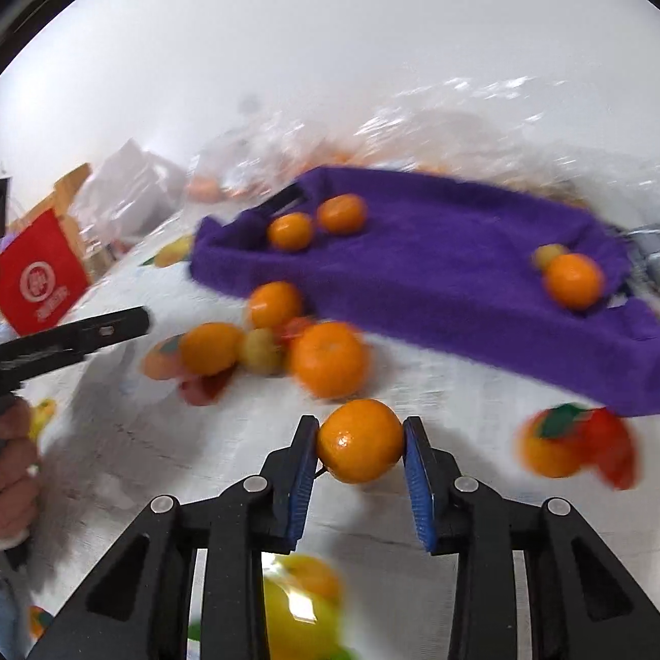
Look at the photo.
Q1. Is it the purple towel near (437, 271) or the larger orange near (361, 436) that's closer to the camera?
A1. larger orange

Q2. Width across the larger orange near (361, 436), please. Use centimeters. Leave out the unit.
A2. 3.2

